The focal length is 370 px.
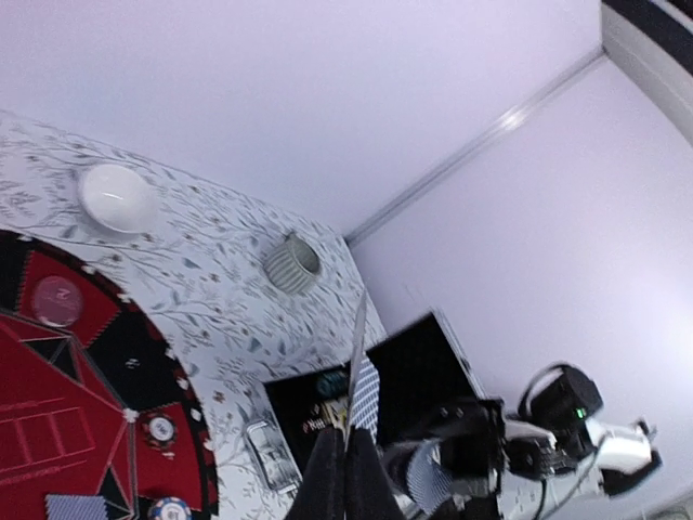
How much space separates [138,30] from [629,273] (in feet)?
3.370

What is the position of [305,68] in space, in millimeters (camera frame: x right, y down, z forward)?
(-64, -319, 575)

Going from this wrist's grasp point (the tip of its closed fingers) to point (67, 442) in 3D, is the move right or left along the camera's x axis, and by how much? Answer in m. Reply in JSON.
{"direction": "left", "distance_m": 0.271}

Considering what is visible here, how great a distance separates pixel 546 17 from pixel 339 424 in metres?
0.928

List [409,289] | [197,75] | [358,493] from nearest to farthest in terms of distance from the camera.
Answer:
1. [358,493]
2. [197,75]
3. [409,289]

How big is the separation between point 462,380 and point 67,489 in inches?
20.57

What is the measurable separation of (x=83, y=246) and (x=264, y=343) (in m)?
0.315

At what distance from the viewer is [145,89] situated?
0.478 meters

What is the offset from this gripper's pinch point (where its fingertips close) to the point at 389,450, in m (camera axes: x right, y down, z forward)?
(0.036, 0.103, 0.171)

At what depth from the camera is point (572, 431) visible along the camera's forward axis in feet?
1.071

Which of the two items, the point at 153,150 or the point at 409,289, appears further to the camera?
the point at 409,289

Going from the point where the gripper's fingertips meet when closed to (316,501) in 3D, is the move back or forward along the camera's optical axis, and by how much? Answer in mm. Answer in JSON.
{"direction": "back", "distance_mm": 34}

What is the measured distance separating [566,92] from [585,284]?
511mm

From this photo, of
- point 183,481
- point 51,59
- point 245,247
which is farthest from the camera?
point 245,247

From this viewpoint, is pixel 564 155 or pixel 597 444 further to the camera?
pixel 564 155

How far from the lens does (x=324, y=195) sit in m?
0.902

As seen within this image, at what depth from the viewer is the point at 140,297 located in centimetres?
43.8

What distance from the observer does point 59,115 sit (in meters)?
0.431

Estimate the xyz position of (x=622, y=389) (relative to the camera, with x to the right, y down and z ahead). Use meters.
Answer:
(0.616, 0.296, 0.619)

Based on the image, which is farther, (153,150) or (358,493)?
(153,150)

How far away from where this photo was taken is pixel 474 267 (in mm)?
885

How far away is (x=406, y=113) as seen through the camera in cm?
76.0

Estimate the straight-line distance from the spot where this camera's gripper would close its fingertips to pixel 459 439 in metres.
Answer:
0.285

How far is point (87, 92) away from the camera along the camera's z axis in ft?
1.409

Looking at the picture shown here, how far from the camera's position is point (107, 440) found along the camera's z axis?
0.296m

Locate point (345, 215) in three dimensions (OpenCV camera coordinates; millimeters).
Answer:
(7, -111, 1013)

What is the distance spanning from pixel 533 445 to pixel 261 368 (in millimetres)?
408
